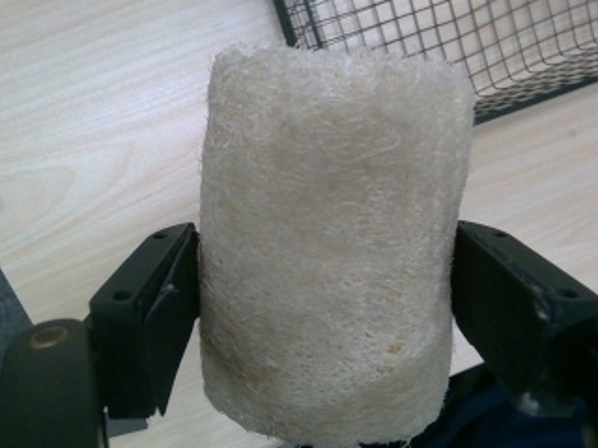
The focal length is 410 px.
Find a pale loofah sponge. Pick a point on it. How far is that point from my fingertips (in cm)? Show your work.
Where the fingertips would meet: at (320, 251), depth ~ 11.4 cm
Pale loofah sponge: at (337, 148), depth ~ 7.1 cm
Forward = object depth - fingertip depth = 7.1 - 11.4 = -4.3 cm
Right of the fingertips ~ -0.1 cm
Down from the fingertips ~ -2.1 cm
Total distance = sqrt(forward**2 + right**2 + down**2) = sqrt((-4.3)**2 + (-0.1)**2 + (-2.1)**2) = 4.8 cm
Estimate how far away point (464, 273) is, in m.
0.089
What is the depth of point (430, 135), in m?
0.073
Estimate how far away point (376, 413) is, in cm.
8.2
